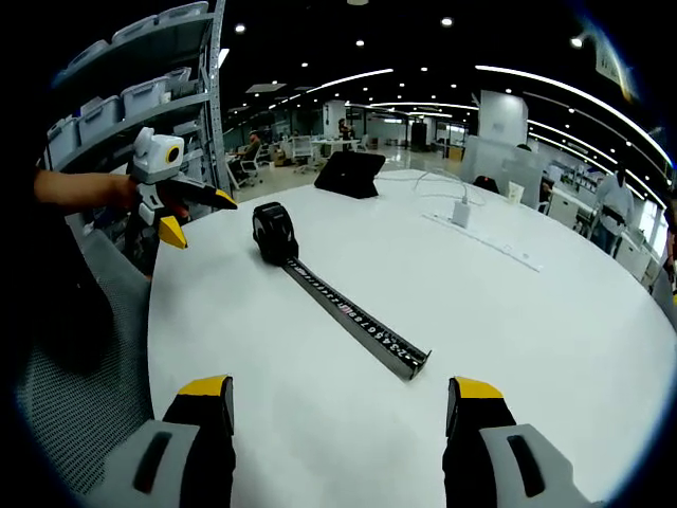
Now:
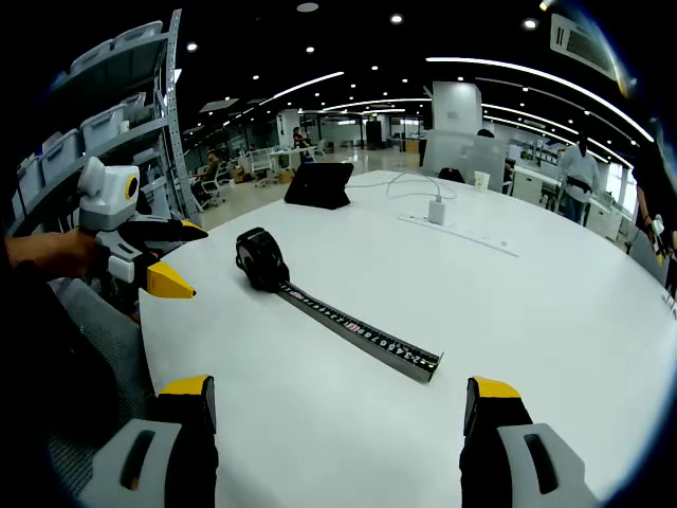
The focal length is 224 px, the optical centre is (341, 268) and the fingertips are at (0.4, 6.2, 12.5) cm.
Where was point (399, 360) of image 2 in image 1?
[384, 351]
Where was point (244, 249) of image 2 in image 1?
[259, 220]
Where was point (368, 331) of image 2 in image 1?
[360, 316]
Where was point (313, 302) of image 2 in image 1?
[314, 279]
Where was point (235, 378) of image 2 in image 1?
[228, 347]
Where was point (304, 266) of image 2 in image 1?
[317, 247]
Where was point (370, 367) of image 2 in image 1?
[356, 355]
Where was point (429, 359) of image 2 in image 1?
[415, 355]
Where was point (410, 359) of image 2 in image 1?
[396, 351]
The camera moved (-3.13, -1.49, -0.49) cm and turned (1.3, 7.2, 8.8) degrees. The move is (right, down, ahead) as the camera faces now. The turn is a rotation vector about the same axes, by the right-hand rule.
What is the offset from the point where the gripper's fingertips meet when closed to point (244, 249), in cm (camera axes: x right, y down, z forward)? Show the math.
Same point in image 1: (259, 220)
Lens distortion: small
With the camera's turn undone = (259, 220) rotated by (-1.3, -7.2, -8.8) degrees = (219, 239)
Shift in x = 219 − 244 = -25 px
Pixels from centre = 219 − 341 = -122 px
Depth = (focal length × move right − pixels from centre × move ahead) / shift = (224 × (-3.13) − (-122) × (-0.49)) / (-25) = (-701.12 − 59.78) / (-25) = -760.9 / (-25) = 30.4 cm
Right of the camera ≈ -14.0 cm
Down from the camera ≈ -2.8 cm
From the fingertips = (right, down, depth) − fingertips = (-14.0, -2.8, 30.4) − (0.4, 6.2, 12.5) = (-14.4, -9.0, 17.9) cm
If I closed now, would that point be between the fingertips? no
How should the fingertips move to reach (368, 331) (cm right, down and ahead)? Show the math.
Same point in image 1: (360, 316)
Lens distortion: small
With the camera's turn undone = (360, 316) rotated by (-1.3, -7.2, -8.8) degrees = (339, 320)
Shift in x = 339 − 368 = -29 px
Pixels from centre = 339 − 341 = -2 px
Depth = (focal length × move right − pixels from centre × move ahead) / shift = (224 × (-3.13) − (-2) × (-0.49)) / (-29) = (-701.12 − 0.98) / (-29) = -702.1 / (-29) = 24.2 cm
Right of the camera ≈ 3.1 cm
Down from the camera ≈ 7.0 cm
From the fingertips = (right, down, depth) − fingertips = (3.1, 7.0, 24.2) − (0.4, 6.2, 12.5) = (2.7, 0.8, 11.7) cm
If I closed now, would that point be between the fingertips? no
